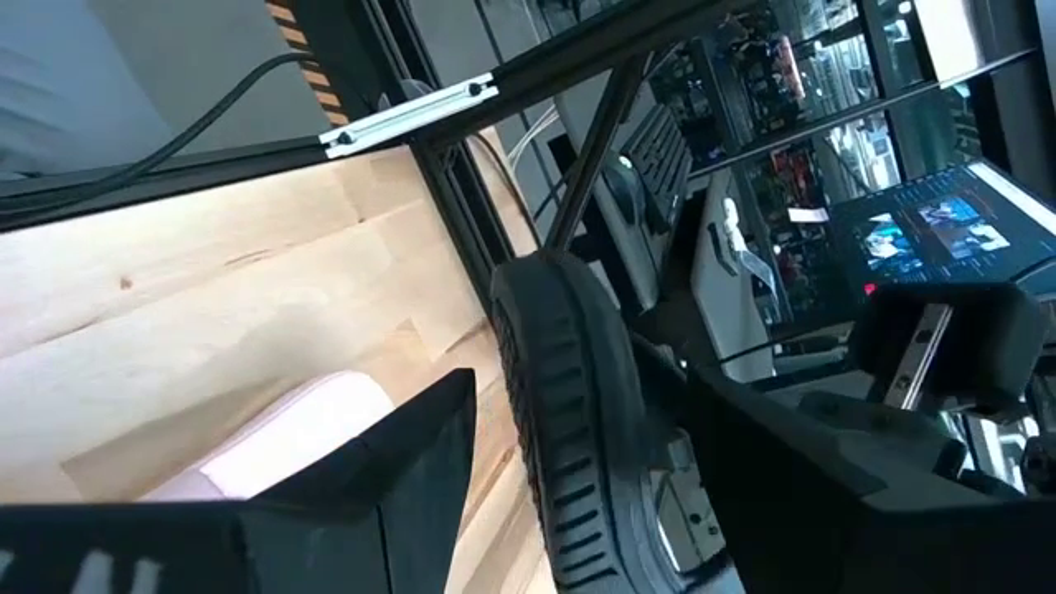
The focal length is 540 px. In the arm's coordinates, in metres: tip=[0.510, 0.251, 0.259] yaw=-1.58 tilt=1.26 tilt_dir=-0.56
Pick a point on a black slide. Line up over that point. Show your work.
Black slide: pixel (578, 403)
Going straight down, the gripper lands at: (591, 389)
Offset right in the picture ≈ -0.006 m
Offset up in the picture ≈ -0.005 m
Picture right, in the arm's axes = (cos(yaw), sin(yaw)) = (cos(-1.58), sin(-1.58)) = (-0.009, -1.000)
Picture up, in the arm's axes = (-sin(yaw), cos(yaw)) = (1.000, -0.009)
Move = offset right · picture right + offset up · picture up = -0.006 · (-0.009, -1.000) + (-0.005) · (1.000, -0.009) = (-0.005, 0.006) m
Goal = tip + move = (0.510, 0.251) + (-0.005, 0.006) = (0.505, 0.257) m
Length of the move = √((-0.005)² + 0.006²) = 0.008 m
Already lined up (within 0.02 m)? 0.008 < 0.02, so yes
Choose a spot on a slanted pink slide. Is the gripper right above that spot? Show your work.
Slanted pink slide: pixel (332, 410)
Going straight down, the gripper lands at: (591, 389)
Offset right in the picture ≈ 0.105 m (as if seen from straight overhead; perspective puts the point's pixel left of the landing spot)
Offset up in the picture ≈ 0.078 m (as if seen from straight overhead; perspective puts the point's pixel below the landing spot)
Picture right, in the arm's axes = (cos(yaw), sin(yaw)) = (cos(-1.58), sin(-1.58)) = (-0.009, -1.000)
Picture up, in the arm's axes = (-sin(yaw), cos(yaw)) = (1.000, -0.009)
Move = offset right · picture right + offset up · picture up = 0.105 · (-0.009, -1.000) + 0.078 · (1.000, -0.009) = (0.077, -0.106) m
Goal = tip + move = (0.510, 0.251) + (0.077, -0.106) = (0.587, 0.145) m
Length of the move = √(0.077² + (-0.106)²) = 0.131 m
Lined up (within 0.02 m)? 0.131 ≥ 0.02, so no
